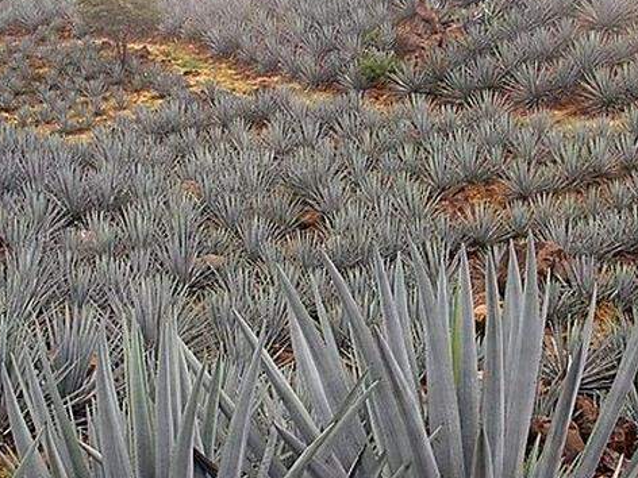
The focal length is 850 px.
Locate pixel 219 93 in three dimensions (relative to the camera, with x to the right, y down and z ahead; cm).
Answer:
(-121, -179, 1067)

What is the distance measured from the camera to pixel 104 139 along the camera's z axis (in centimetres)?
919

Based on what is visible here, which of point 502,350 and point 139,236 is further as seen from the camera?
point 139,236

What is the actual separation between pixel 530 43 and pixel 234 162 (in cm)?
446

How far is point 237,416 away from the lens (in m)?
1.47

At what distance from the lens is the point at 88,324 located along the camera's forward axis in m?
3.61

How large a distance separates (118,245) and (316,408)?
175 inches

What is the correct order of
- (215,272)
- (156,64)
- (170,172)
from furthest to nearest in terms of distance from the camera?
1. (156,64)
2. (170,172)
3. (215,272)

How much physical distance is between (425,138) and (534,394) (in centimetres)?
697

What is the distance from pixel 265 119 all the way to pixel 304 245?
168 inches

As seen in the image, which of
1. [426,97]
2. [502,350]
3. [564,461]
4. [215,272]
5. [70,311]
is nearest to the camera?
[502,350]

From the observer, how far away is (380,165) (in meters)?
7.68

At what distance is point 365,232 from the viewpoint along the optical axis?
5870 mm

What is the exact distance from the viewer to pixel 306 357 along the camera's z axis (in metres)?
1.65

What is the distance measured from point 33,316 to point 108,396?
2.43 metres

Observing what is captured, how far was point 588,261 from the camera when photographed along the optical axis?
17.4 ft

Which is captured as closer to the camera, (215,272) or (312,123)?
(215,272)

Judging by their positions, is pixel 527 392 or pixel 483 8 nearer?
pixel 527 392

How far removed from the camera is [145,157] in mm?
8417

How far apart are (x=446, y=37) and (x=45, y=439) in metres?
10.6

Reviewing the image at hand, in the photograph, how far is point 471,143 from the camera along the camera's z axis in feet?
25.4

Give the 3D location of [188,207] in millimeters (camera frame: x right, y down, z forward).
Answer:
(-972, -234, 6495)

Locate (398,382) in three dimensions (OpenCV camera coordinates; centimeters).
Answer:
(13, 24, 139)
